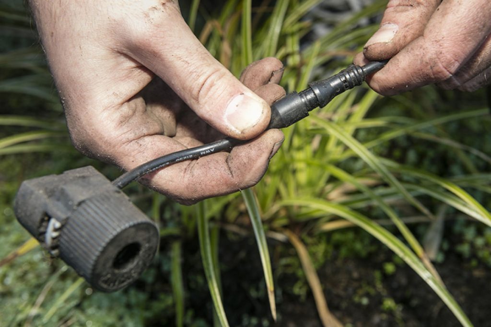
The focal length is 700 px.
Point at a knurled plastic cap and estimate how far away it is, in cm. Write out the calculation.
Pixel: (108, 242)
Edge pixels: (65, 223), (151, 260)
Size in pixels = √((151 − 65)² + (260 − 223)²) = 94 px
True size ≈ 4.1 cm
Distance from the camera = focal length × true size ÷ size in pixels = 700 × 4.1 ÷ 94 = 30.5 cm
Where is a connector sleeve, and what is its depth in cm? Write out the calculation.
Pixel: (287, 110)
Edge pixels: (267, 126), (304, 100)
Size in pixels = √((304 − 267)² + (126 − 100)²) = 45 px
True size ≈ 2.3 cm
Distance from the camera = focal length × true size ÷ size in pixels = 700 × 2.3 ÷ 45 = 35.8 cm
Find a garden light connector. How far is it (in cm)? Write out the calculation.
Pixel: (114, 220)
Edge pixels: (43, 246), (382, 64)
Size in pixels = √((382 − 43)² + (246 − 64)²) = 385 px
True size ≈ 17.3 cm
Distance from the camera = focal length × true size ÷ size in pixels = 700 × 17.3 ÷ 385 = 31.5 cm
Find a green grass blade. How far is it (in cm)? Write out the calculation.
Pixel: (261, 245)
Edge pixels: (248, 188), (275, 320)
Size in pixels = √((275 − 248)² + (320 − 188)²) = 135 px
True size ≈ 8.3 cm
Distance from the camera = focal length × true size ÷ size in pixels = 700 × 8.3 ÷ 135 = 43.0 cm
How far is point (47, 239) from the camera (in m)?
0.317
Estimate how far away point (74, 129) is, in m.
0.389
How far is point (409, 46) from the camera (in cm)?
37.0
